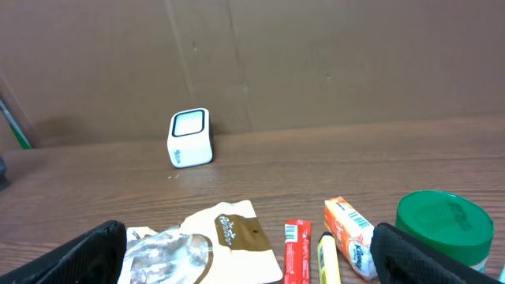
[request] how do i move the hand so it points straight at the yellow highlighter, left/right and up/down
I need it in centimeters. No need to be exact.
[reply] 8 to the right, 15 down
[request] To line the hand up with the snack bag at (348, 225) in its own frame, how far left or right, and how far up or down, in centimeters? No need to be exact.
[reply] 10 to the right, 12 down
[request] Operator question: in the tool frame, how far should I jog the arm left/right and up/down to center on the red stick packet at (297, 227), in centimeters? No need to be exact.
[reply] 6 to the right, 17 down
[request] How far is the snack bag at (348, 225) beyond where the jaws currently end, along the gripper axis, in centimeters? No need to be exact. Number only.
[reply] 13
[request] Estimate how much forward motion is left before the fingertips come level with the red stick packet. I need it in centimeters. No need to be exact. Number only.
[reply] 18
